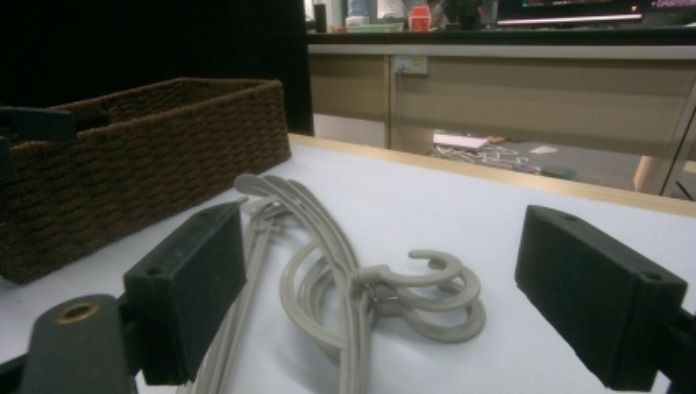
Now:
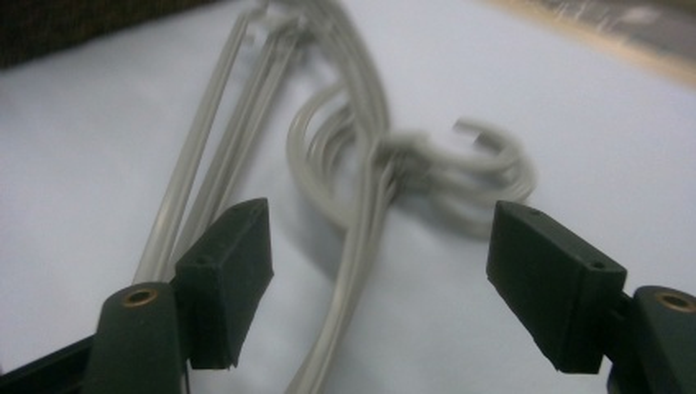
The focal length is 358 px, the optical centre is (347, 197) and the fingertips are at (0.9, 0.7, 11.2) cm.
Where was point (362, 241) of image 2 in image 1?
[354, 357]
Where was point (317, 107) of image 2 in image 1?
[300, 261]
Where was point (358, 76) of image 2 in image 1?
[328, 233]
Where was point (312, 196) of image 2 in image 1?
[306, 329]
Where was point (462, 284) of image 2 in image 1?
[450, 385]
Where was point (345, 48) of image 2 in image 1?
[313, 215]
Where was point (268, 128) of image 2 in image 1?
[261, 288]
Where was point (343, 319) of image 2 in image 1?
out of view
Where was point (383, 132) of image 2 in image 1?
[354, 270]
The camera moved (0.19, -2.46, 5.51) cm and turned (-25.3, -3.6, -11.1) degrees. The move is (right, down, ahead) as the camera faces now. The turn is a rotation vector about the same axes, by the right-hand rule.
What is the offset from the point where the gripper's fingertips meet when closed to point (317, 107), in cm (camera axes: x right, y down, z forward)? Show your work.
In image 1: (300, 261)
Lens distortion: small, but the point shifts too little to triangulate reliably
Depth by eye ≈ 26.8 cm
Right of the camera = (x - centre x) * depth / focal length = (317 - 347) * 26.8 / 358 = -2.2 cm
Down from the camera = (y - centre y) * depth / focal length = (107 - 197) * 26.8 / 358 = -6.7 cm
From the fingertips = (right, down, depth) - fingertips = (-2.2, -6.7, 26.8) - (0.9, 0.7, 11.2) = (-3.1, -7.4, 15.6) cm
Would closing now pinch that exact spot? no
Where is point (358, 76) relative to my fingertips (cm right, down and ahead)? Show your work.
In image 1: (328, 233)
Lens distortion: small
Without the rotation = (328, 233) rotated by (25.3, 3.6, 11.1) degrees = (359, 68)
Disparity in y = 68 - 76 = -8 px, too small to triangulate
Depth by eye ≈ 29.2 cm
Right of the camera = (x - centre x) * depth / focal length = (358 - 347) * 29.2 / 358 = 0.9 cm
Down from the camera = (y - centre y) * depth / focal length = (76 - 197) * 29.2 / 358 = -9.9 cm
From the fingertips = (right, down, depth) - fingertips = (0.9, -9.9, 29.2) - (0.9, 0.7, 11.2) = (0.0, -10.6, 18.0) cm
Would closing now pinch that exact spot? no
